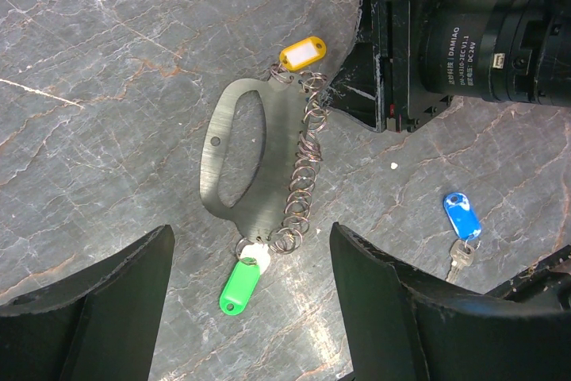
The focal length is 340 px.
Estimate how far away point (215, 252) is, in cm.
28.0
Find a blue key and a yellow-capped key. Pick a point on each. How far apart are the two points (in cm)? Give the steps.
Blue key: pixel (459, 209), depth ≈ 32.5 cm
Yellow-capped key: pixel (305, 51), depth ≈ 31.0 cm
Difference in the image plane ≈ 20.8 cm
Depth difference = 32.5 - 31.0 = 1.5 cm
Straight-line distance = √(difference in the image plane² + depth difference²) = √(20.8² + 1.5²) = 20.9 cm
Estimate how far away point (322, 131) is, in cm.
31.0
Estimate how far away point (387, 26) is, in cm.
19.1
